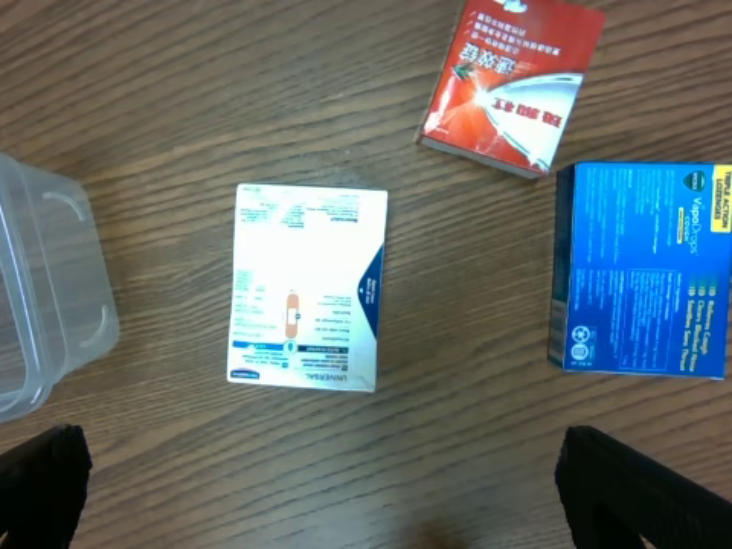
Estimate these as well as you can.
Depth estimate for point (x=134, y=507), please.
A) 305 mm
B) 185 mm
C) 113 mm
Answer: A
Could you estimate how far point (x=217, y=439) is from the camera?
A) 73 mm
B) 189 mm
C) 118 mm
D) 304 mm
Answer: D
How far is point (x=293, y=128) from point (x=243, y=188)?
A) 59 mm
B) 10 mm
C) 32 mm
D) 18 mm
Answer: A
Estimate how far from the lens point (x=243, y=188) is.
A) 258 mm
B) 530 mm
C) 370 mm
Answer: A
